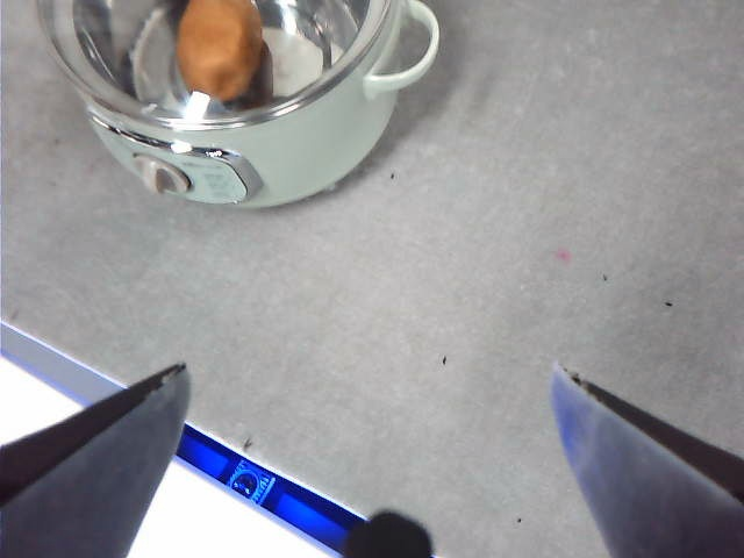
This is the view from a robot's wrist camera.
[request] How far and in which direction is the orange-brown potato from the gripper's fingertips? Give it as x, y, z in centimeters using camera axes x right, y down, z forward.
[reply] (-11.2, -19.2, 23.7)
[request] Roughly where is the lid relative to the camera, in centimeters? Use x right, y down, z forward for the axes and give x, y, z.
[reply] (-20.2, -17.5, 39.8)
